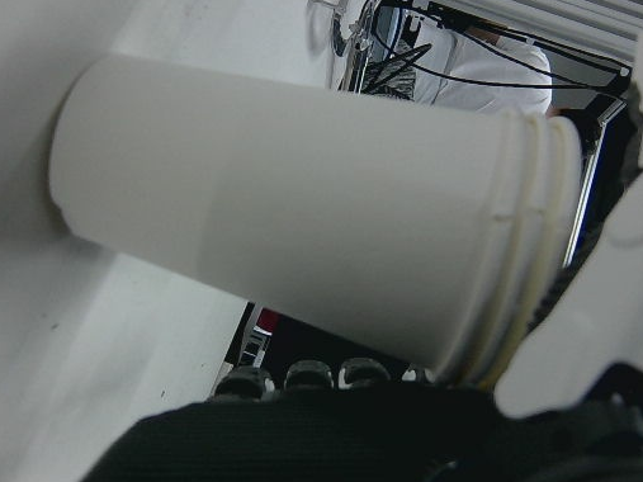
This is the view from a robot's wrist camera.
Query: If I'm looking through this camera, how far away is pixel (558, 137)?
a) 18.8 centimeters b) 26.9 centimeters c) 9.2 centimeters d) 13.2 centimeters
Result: d
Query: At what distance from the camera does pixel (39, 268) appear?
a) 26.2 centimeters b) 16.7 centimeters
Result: b
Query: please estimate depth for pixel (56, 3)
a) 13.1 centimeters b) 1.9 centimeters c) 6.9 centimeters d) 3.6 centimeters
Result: a
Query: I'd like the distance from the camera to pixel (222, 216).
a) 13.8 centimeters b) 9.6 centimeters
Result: a
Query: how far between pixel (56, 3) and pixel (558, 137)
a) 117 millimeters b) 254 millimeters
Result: a
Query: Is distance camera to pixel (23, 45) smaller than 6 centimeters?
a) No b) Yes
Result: a
